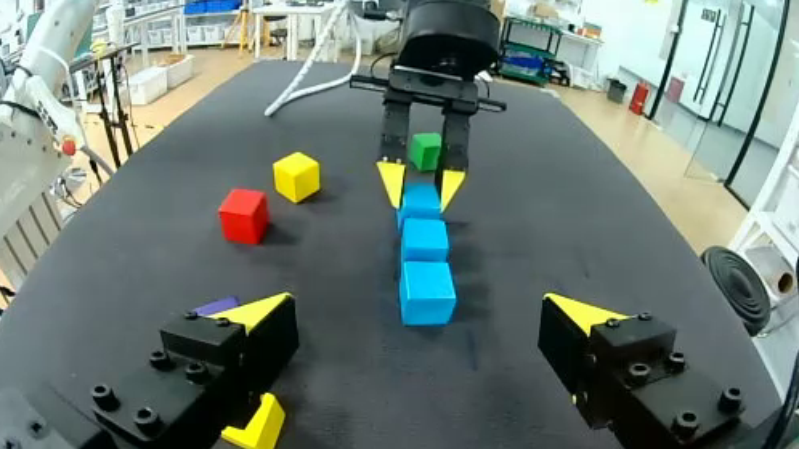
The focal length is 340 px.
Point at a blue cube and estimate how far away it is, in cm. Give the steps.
Position in the image: (425, 284)
Edge pixels: (400, 293), (454, 293)
Size in pixels = 454 - 400 = 54 px
True size: about 3.2 cm
Distance from the camera = focal length * true size / size in pixels = 340 * 3.2 / 54 = 20.1 cm
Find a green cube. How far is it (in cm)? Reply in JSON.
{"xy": [425, 145], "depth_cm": 35.5}
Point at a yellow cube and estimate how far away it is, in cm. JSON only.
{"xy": [297, 172], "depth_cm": 27.4}
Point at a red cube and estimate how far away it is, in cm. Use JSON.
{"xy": [244, 209], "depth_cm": 22.3}
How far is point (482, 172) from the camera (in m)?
0.384
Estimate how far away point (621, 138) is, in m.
2.857
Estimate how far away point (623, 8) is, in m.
3.864
